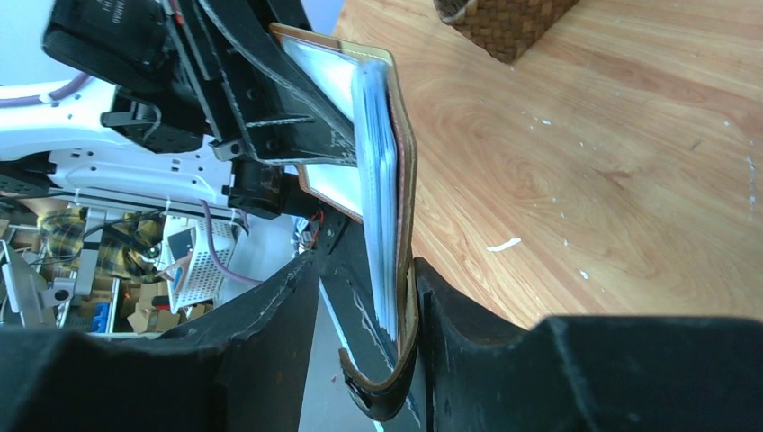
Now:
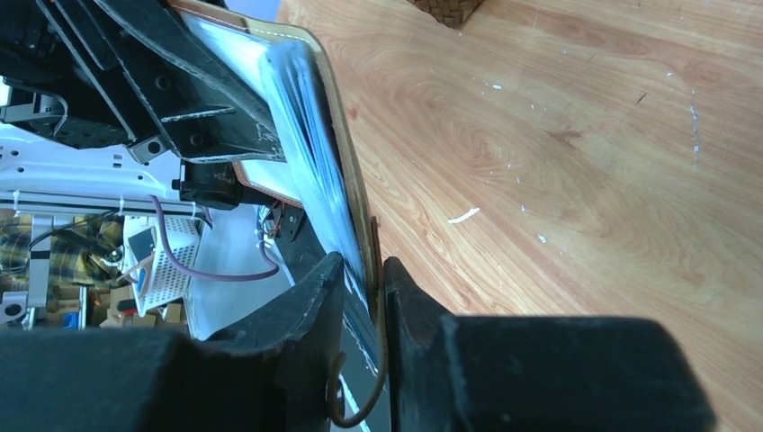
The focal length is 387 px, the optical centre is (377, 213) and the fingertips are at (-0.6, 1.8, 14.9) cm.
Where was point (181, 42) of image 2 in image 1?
[277, 60]
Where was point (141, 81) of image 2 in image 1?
[236, 91]
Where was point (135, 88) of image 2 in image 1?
[230, 97]
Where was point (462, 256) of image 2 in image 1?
[499, 284]
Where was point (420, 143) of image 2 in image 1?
[464, 170]
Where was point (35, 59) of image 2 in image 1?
[145, 74]
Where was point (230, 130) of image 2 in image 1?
[305, 137]
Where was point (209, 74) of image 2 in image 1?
[298, 87]
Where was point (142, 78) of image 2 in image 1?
[237, 89]
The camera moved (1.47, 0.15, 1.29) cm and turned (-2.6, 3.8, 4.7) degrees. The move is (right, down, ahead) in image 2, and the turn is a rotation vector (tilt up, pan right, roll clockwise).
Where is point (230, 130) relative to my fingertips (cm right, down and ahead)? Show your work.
Match in image 1: (305, 137)
Lens distortion: small
Without the rotation = (305, 137) rotated by (2.6, -3.8, -4.7) degrees = (270, 125)
Parallax in x = 270 − 230 = 40 px
Pixels from centre = 270 − 377 = -107 px
Depth = (focal length × move right − pixels from centre × move ahead) ÷ parallax = (387 × 1.47 − (-107) × 1.29) ÷ 40 = (568.89 − (-138.03)) ÷ 40 = 706.92 ÷ 40 = 17.7 cm
Right of the camera = (x − centre x) × depth ÷ focal length = (230 − 377) × 17.7 ÷ 387 = -6.7 cm
Down from the camera = (y − centre y) × depth ÷ focal length = (130 − 213) × 17.7 ÷ 387 = -3.8 cm
From the fingertips = (right, down, depth) − fingertips = (-6.7, -3.8, 17.7) − (-0.6, 1.8, 14.9) = (-6.1, -5.6, 2.8) cm
Between the fingers? no
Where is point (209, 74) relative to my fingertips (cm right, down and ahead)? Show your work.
Match in image 1: (298, 87)
Lens distortion: small
Without the rotation = (298, 87) rotated by (2.6, -3.8, -4.7) degrees = (258, 73)
Parallax in x = 258 − 209 = 49 px
Pixels from centre = 258 − 377 = -119 px
Depth = (focal length × move right − pixels from centre × move ahead) ÷ parallax = (387 × 1.47 − (-119) × 1.29) ÷ 49 = (568.89 − (-153.51)) ÷ 49 = 722.4 ÷ 49 = 14.7 cm
Right of the camera = (x − centre x) × depth ÷ focal length = (209 − 377) × 14.7 ÷ 387 = -6.4 cm
Down from the camera = (y − centre y) × depth ÷ focal length = (74 − 213) × 14.7 ÷ 387 = -5.3 cm
From the fingertips = (right, down, depth) − fingertips = (-6.4, -5.3, 14.7) − (-0.6, 1.8, 14.9) = (-5.8, -7.1, -0.2) cm
Between the fingers? no
